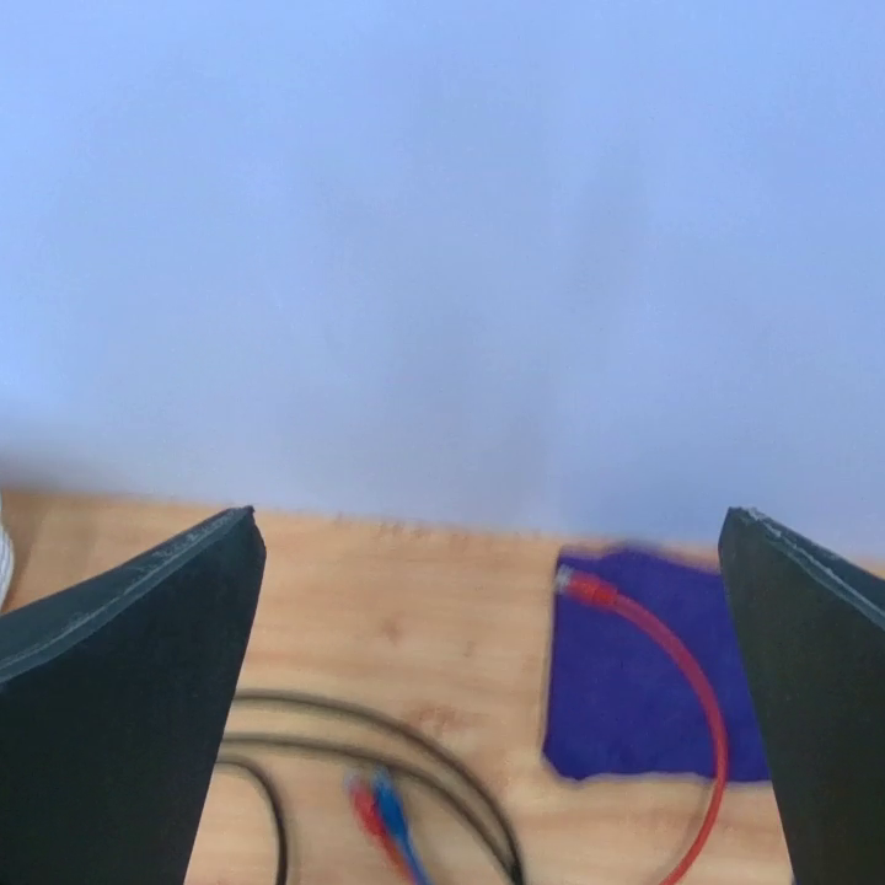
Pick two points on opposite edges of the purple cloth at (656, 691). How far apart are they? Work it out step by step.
Real size ≈ 15.7 cm
Endpoints: (656, 775), (658, 553)
Size in the image = √((658 - 656)² + (775 - 553)²) = 222 px
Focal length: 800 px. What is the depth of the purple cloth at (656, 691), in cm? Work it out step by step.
Distance = focal length · real size / size in the image = 800 · 15.7 / 222 = 56.6 cm
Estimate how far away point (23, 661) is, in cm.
7.9
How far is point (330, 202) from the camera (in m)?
0.358
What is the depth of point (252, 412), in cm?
50.6
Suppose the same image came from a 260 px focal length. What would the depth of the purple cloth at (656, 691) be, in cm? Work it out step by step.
Distance = focal length · real size / size in the image = 260 · 15.7 / 222 = 18.4 cm
